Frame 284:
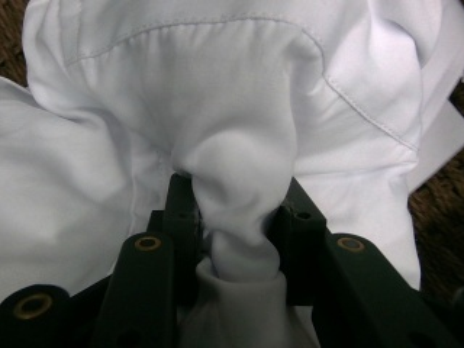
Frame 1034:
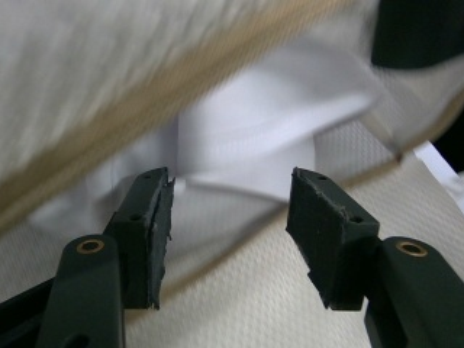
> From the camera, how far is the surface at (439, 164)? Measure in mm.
328
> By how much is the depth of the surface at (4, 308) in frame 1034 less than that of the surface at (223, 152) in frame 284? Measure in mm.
23
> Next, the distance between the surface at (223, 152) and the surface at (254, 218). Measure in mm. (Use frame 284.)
18
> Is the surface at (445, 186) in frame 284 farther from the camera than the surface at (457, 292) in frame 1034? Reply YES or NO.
YES.
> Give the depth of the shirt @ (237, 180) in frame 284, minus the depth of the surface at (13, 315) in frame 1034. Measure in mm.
22
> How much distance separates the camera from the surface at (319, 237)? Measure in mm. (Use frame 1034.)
84
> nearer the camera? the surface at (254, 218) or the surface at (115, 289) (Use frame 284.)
surface at (115, 289)
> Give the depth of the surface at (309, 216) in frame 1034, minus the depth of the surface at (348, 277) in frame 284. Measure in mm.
28
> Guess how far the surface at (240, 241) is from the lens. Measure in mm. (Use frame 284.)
81
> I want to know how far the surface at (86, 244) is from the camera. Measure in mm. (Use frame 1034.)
67
